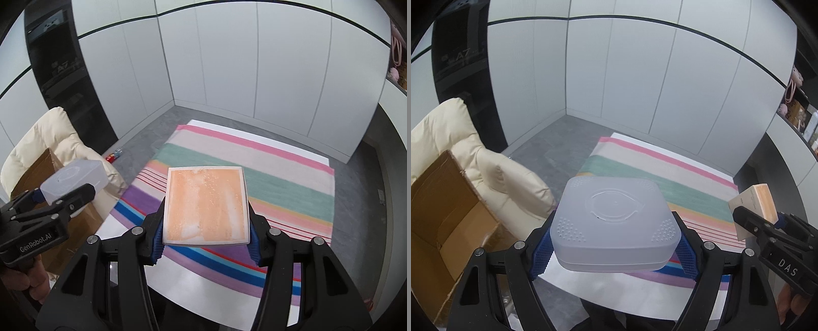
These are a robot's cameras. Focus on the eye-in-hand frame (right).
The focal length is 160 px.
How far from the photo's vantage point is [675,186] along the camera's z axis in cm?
45.5

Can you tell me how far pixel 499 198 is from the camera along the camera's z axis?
1.275ft

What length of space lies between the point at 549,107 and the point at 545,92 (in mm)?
166

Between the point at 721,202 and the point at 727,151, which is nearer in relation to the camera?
the point at 721,202

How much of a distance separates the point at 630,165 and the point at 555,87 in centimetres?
119.1

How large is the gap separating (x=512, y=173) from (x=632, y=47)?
111.6cm

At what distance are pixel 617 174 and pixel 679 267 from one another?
30.7cm

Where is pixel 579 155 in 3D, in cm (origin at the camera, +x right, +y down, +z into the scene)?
(-26.0, -12.7, 116.0)

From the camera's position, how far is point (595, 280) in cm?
26.1

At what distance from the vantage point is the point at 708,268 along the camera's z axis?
53 millimetres

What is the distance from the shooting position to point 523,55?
72.4 centimetres

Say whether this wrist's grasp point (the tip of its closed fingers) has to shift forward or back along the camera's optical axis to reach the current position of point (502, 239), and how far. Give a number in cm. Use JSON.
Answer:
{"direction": "forward", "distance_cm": 2.9}

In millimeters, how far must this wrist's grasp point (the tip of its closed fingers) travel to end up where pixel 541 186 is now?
266

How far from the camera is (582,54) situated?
1034 mm

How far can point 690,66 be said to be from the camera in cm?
78.6

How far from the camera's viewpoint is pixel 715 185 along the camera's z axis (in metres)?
0.48

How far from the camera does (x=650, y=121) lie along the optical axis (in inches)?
48.16

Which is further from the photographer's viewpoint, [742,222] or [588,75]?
[588,75]

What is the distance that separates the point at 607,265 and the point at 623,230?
26mm

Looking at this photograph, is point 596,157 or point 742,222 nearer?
point 742,222

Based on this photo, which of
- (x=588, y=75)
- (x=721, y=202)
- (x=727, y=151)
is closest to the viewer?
(x=721, y=202)

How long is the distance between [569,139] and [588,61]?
703 millimetres

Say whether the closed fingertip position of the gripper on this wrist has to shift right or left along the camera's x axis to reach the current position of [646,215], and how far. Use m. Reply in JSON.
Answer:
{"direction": "right", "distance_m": 0.022}

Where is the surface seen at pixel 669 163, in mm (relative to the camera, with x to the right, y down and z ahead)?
(198, -32, 526)

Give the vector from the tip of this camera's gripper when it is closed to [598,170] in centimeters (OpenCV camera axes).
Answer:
(-4.3, -3.9, 33.0)

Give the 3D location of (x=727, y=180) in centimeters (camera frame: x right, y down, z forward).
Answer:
(46.1, 3.6, 50.7)

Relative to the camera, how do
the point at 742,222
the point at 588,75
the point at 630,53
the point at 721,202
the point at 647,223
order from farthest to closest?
the point at 588,75
the point at 630,53
the point at 721,202
the point at 742,222
the point at 647,223
